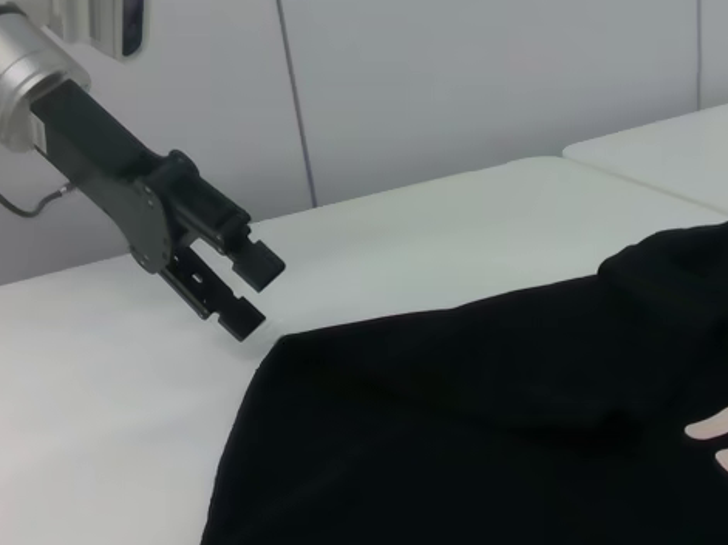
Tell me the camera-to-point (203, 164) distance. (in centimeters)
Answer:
80.9
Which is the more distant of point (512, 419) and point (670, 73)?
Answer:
point (670, 73)
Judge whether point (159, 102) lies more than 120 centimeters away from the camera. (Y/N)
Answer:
N
